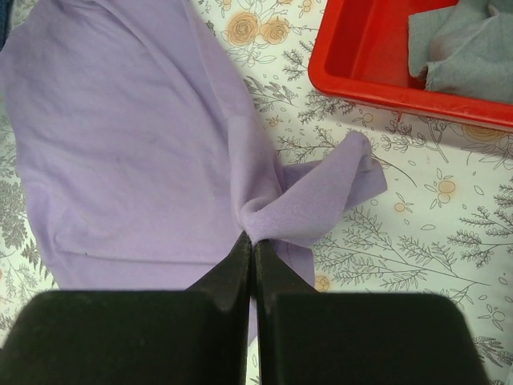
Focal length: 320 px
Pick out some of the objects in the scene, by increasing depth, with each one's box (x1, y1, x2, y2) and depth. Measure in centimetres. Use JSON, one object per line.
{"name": "gray cloth", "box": [409, 0, 513, 103], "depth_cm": 21.2}
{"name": "red plastic bin", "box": [309, 0, 513, 132], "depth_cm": 30.1}

